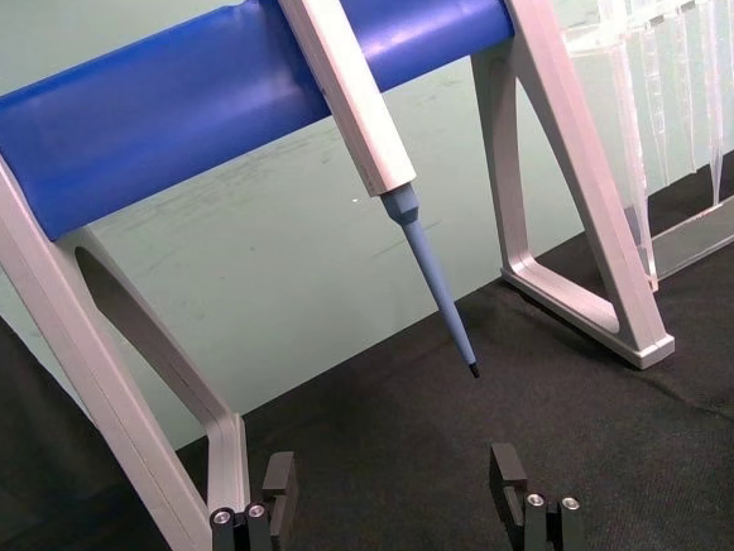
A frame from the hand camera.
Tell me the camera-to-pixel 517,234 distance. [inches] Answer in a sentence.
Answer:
It's roughly 16.3 inches from the lens.
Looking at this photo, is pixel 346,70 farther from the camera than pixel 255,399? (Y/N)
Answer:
N
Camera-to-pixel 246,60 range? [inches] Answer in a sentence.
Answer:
It's 9.7 inches away.
